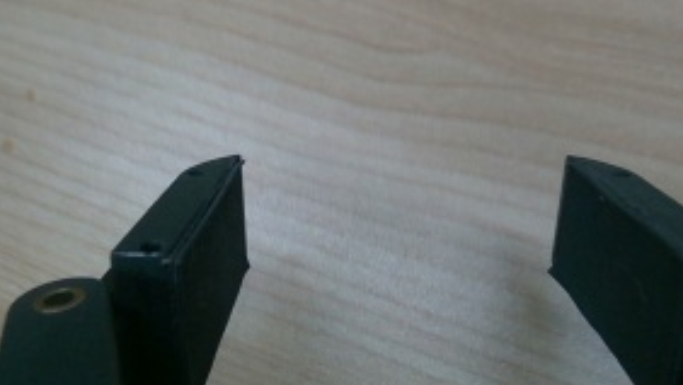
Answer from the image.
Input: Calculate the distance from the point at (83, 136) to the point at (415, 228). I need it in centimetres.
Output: roughly 9.4 centimetres
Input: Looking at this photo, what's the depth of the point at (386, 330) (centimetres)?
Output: roughly 12.2 centimetres
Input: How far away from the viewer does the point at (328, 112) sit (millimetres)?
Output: roughly 143 millimetres
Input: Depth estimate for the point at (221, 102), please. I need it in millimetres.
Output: roughly 146 millimetres
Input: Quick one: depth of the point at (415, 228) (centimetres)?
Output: roughly 13.0 centimetres
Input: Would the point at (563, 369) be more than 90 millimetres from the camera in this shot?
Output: yes
